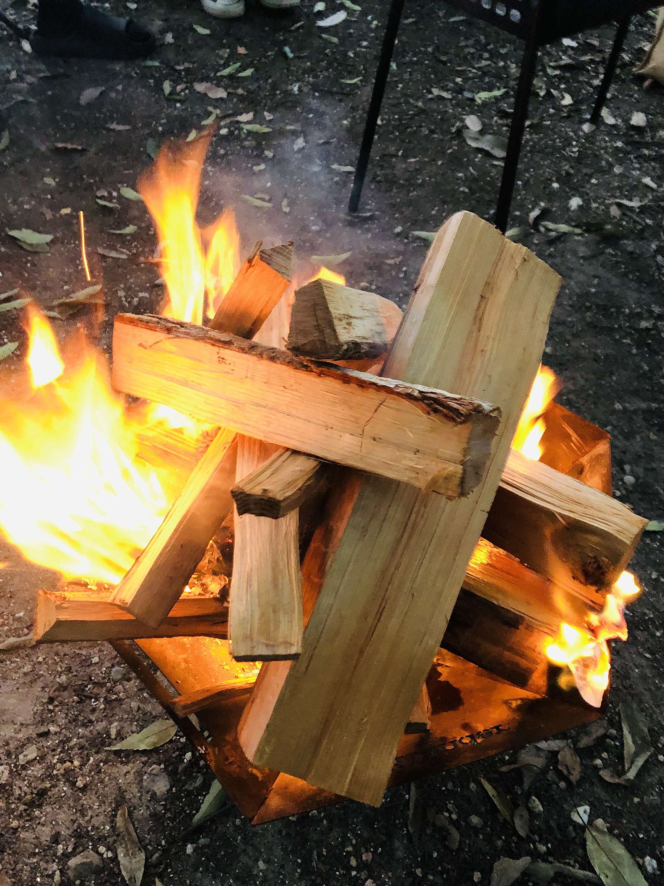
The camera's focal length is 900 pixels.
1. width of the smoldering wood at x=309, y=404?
57 millimetres.
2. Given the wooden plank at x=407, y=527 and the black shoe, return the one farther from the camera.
The black shoe.
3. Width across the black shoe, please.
86 millimetres.
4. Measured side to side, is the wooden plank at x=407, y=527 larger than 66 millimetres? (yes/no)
Yes.
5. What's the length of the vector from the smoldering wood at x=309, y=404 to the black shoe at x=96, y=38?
1278 millimetres.
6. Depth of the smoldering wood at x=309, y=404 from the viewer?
600 millimetres.
